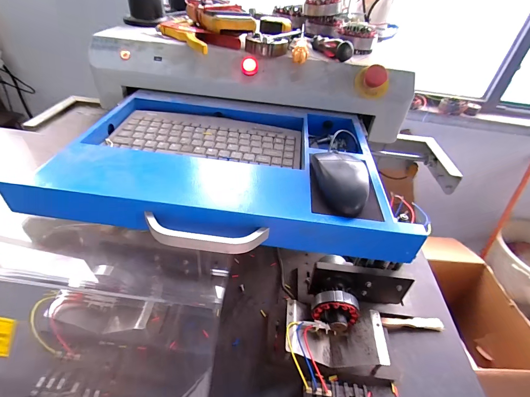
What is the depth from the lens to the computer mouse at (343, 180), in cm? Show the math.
Opposite edges: (340, 152), (340, 215)
Actual size across the view ≈ 7.6 cm
Size in the image = 215 − 152 = 63 px
Focal length ≈ 290 px
Depth = focal length × actual size ÷ size in the image = 290 × 7.6 ÷ 63 = 35.0 cm
